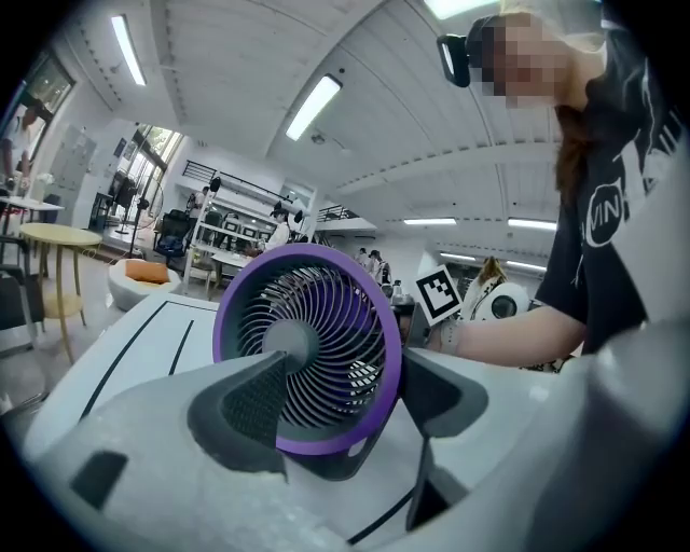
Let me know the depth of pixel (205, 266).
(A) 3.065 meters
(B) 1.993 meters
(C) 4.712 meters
B
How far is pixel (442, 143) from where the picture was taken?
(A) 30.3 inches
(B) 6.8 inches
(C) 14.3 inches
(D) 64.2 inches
D
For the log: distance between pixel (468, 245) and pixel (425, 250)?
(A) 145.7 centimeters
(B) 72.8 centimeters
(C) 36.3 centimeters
A
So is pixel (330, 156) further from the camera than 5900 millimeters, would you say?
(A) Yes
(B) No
B
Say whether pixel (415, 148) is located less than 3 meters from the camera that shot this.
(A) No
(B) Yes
B
